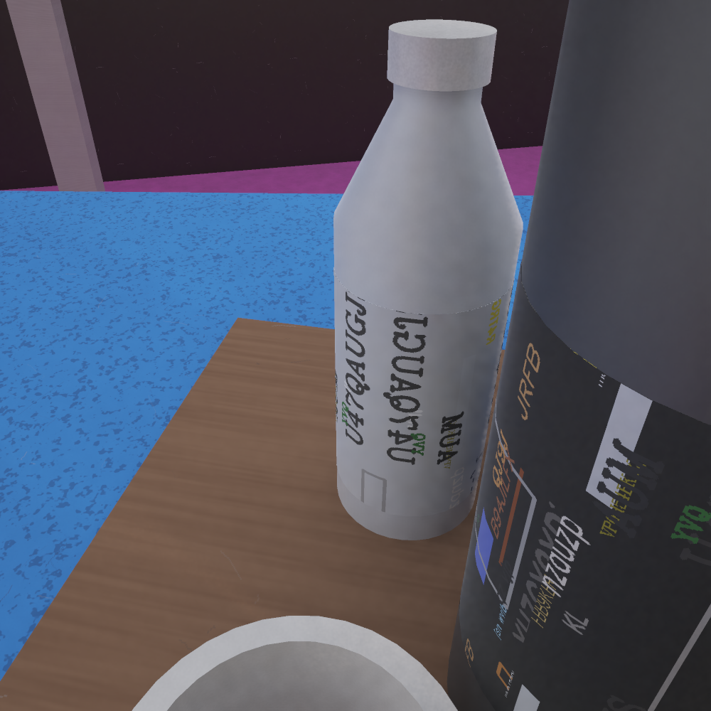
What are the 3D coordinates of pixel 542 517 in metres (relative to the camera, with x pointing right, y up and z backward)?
(0.037, -0.032, -0.125)

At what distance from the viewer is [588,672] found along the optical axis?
0.435ft

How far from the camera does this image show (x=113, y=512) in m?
0.27

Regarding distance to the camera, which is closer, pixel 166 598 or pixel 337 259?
pixel 337 259

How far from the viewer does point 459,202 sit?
183 mm

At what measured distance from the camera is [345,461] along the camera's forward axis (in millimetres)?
256

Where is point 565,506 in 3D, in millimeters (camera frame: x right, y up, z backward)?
(39, -28, -118)

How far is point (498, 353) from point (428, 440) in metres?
0.04

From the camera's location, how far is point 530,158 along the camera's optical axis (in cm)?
296.6

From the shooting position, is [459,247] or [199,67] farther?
[199,67]

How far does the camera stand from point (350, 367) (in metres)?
0.22

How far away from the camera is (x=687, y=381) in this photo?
8.9cm

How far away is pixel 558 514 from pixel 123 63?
108.88 inches

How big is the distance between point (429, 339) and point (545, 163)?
3.86 inches

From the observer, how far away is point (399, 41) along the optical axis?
17.1 centimetres

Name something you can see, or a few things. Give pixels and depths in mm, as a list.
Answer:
- bottle [422,288]: 191 mm

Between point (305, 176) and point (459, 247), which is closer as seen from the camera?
point (459, 247)
